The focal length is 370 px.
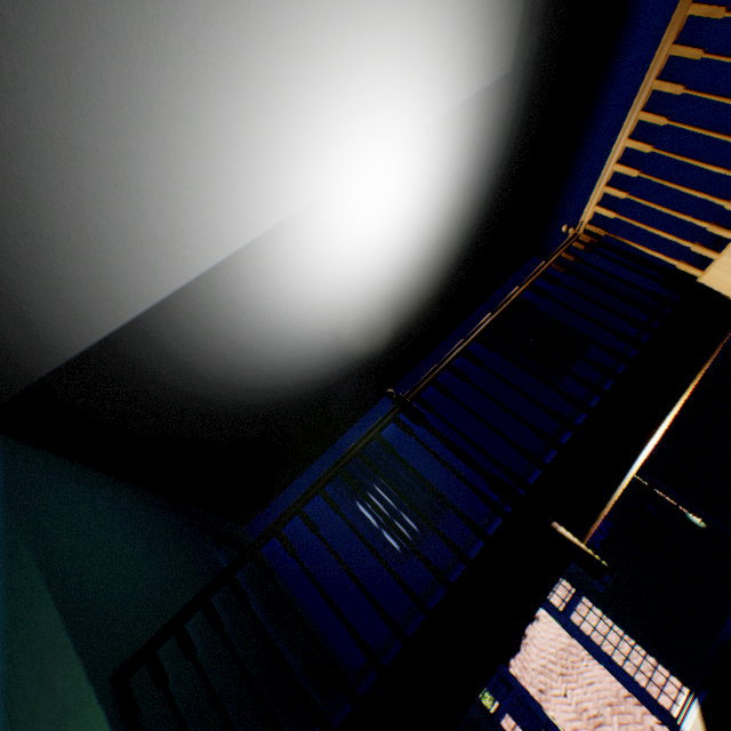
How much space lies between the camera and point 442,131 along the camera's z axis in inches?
177

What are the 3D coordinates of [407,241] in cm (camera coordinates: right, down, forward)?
(61, -181, 534)

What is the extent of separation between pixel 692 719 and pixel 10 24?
9.75 m

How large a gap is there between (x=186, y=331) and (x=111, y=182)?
1.44 metres

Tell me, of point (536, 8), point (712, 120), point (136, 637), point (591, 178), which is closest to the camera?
point (136, 637)

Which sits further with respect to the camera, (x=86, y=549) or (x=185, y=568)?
(x=185, y=568)

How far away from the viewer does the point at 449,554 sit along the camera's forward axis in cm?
654

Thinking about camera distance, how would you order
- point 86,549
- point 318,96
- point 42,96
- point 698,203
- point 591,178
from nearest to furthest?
1. point 42,96
2. point 86,549
3. point 318,96
4. point 698,203
5. point 591,178

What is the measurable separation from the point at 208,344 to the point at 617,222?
8719 mm

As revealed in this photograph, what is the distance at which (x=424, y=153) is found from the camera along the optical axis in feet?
14.7

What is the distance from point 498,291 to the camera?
9555 mm

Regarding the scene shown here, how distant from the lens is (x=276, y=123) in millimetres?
3014

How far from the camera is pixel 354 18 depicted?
9.71 feet

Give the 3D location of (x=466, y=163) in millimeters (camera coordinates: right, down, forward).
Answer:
(1451, -2894, 5246)

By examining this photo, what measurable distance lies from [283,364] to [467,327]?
18.2ft

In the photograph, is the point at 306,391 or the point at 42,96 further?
the point at 306,391

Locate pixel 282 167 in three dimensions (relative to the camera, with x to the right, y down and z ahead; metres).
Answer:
(-0.74, -1.78, 3.28)

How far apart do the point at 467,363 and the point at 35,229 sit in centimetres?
770

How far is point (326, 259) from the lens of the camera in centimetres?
436

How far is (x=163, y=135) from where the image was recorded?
8.25 feet

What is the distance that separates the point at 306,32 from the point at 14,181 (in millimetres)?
2252

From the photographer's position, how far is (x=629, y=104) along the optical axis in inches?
257

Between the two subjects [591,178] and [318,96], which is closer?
[318,96]
